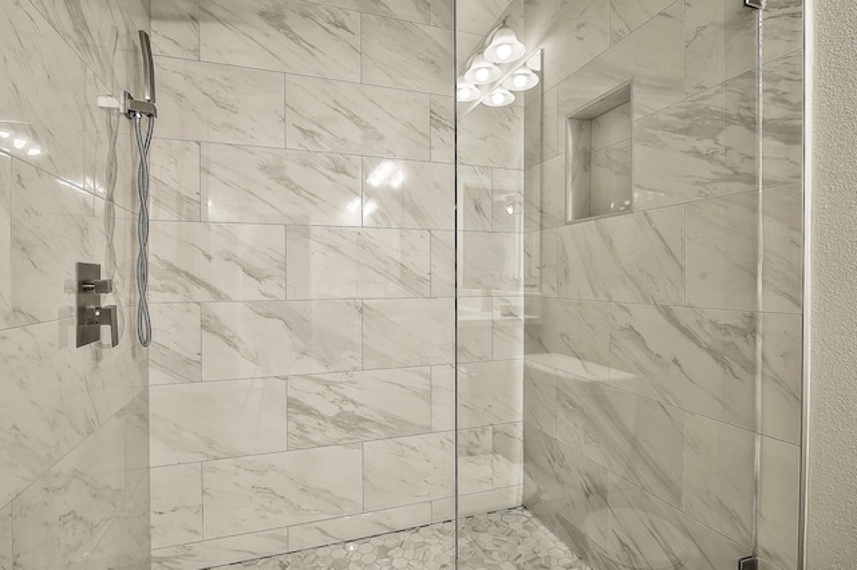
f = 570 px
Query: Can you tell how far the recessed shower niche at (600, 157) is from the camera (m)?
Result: 1.407 metres
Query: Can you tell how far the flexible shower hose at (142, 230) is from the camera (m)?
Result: 2.029 metres
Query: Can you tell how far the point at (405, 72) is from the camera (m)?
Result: 2.497 metres
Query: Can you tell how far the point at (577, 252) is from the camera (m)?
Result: 1.443 metres
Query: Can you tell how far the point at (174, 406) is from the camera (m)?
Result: 2.192 metres
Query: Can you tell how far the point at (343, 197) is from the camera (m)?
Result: 2.407 metres
